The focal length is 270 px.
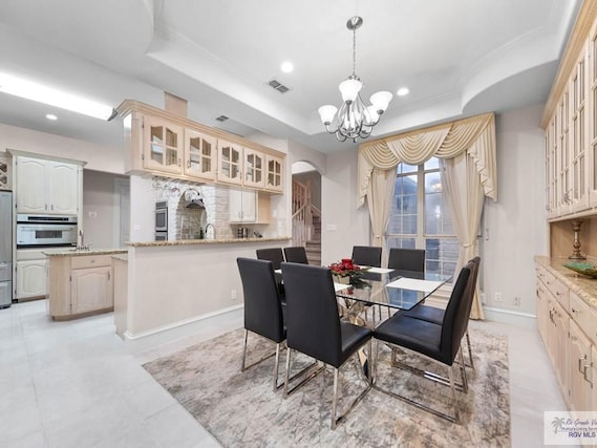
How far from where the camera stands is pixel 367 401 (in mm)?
1877

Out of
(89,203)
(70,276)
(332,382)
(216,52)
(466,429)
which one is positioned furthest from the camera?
(89,203)

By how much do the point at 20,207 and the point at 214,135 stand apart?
3504mm

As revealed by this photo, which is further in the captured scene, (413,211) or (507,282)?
(413,211)

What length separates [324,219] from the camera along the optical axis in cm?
524

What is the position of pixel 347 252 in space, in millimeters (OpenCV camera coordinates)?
(892, 519, 4927)

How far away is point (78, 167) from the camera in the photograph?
4.51m

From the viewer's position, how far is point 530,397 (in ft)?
6.48

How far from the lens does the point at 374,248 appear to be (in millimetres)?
3555

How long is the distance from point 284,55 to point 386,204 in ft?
8.88

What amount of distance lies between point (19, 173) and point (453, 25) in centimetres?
597

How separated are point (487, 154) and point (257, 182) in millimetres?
3023

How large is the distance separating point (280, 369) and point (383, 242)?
286cm

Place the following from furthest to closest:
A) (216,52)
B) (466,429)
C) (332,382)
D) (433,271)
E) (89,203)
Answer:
(89,203) → (433,271) → (216,52) → (332,382) → (466,429)

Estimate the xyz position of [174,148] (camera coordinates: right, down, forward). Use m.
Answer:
(-1.35, -0.82, 2.83)

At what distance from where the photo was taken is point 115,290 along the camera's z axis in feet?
9.51

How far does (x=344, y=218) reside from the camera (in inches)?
196

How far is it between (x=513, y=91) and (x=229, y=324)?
4146 mm

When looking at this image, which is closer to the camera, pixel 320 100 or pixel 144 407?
pixel 144 407

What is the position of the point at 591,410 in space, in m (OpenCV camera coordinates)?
(1.36, 0.87, 1.30)

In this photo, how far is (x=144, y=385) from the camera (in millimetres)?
1990

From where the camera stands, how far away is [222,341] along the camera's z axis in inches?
110

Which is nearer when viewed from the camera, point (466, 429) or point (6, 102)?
point (466, 429)
